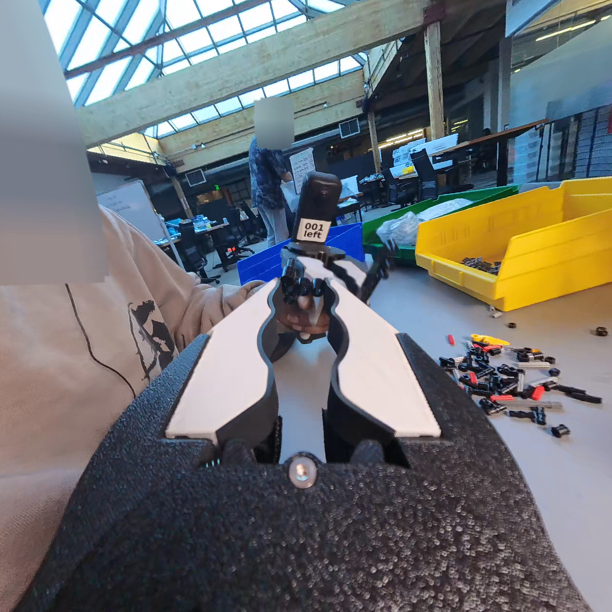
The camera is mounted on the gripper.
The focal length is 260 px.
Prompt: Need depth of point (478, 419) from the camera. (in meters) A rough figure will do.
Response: 0.07 meters

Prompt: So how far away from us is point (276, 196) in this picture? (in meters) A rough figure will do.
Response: 2.23 meters

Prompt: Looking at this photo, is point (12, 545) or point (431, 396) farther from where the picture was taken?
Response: Point (12, 545)

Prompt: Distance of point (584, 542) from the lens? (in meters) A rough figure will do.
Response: 0.14 meters

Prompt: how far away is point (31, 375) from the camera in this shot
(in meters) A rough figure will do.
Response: 0.19 meters

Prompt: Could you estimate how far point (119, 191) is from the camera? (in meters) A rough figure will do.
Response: 2.79 meters

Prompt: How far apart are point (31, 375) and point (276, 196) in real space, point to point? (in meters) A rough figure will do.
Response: 2.27 meters

